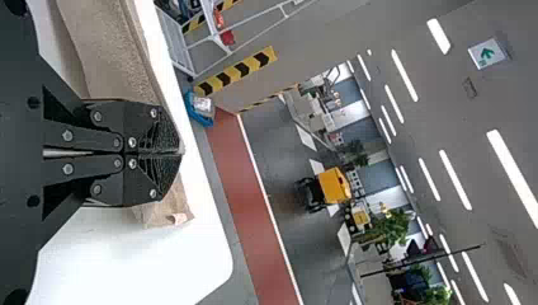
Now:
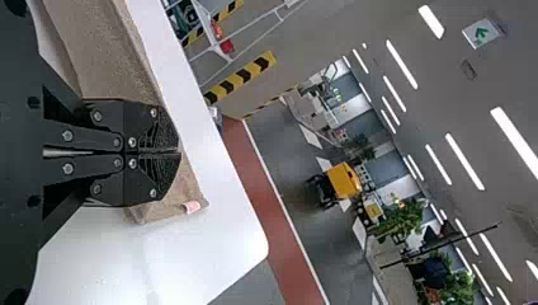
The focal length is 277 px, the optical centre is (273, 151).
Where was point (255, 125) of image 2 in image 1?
[250, 121]
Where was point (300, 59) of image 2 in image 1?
[301, 59]
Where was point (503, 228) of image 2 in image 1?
[485, 249]
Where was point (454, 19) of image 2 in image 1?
[463, 36]
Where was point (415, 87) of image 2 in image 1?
[415, 99]
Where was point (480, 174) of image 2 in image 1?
[469, 194]
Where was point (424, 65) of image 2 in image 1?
[426, 79]
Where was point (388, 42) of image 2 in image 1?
[394, 52]
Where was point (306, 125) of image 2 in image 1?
[302, 125]
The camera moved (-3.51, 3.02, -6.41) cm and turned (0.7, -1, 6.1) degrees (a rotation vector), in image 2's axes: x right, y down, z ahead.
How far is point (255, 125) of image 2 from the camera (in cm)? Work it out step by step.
In image 1: (250, 121)
Lens distortion: small
Without the rotation = (250, 121) rotated by (-0.7, 1, -6.1) degrees = (252, 127)
Shift in x = 252 - 255 = -3 px, too small to triangulate
Estimated depth ≈ 379.4 cm
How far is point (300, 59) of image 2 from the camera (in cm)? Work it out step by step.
In image 1: (301, 59)
Lens distortion: small
Without the rotation = (301, 59) rotated by (-0.7, 1, -6.1) degrees = (296, 60)
Shift in x = 296 - 300 = -4 px, too small to triangulate
Estimated depth ≈ 252.3 cm
